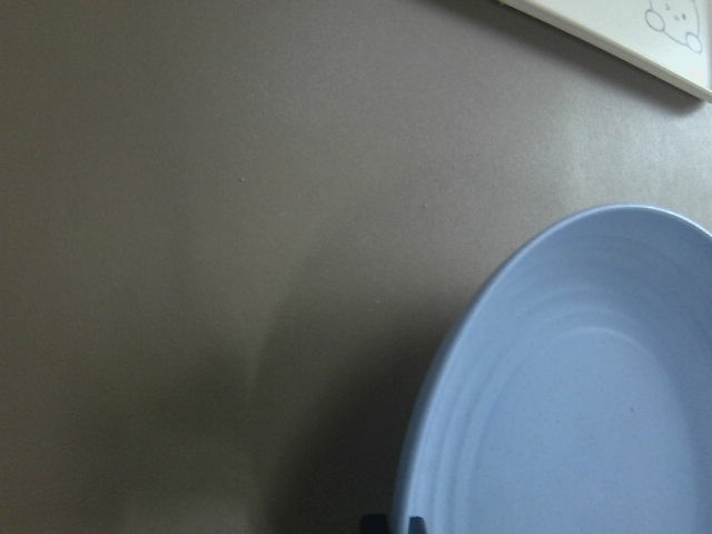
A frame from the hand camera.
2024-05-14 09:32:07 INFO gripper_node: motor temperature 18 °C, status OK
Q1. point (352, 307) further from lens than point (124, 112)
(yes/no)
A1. yes

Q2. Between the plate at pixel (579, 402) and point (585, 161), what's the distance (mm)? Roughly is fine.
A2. 123 mm

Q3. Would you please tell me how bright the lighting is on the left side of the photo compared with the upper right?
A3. The left side is dimmer than the upper right.

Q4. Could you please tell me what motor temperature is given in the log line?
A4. The log line gives a motor temperature of 18 °C.

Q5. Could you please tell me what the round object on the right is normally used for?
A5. Holding or serving food

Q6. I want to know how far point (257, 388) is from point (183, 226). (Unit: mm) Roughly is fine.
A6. 57 mm

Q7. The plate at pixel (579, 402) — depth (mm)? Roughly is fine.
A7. 208 mm

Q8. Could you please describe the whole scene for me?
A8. A pale blue, round dish with a raised rim sits on a plain greyish-brown surface, partly cut off by the right and bottom edges of the photo. In the top right corner is part of a cream-coloured object with a simple line drawing of a cartoon animal on it. The rest of the surface is mostly empty, with soft shadows across it.

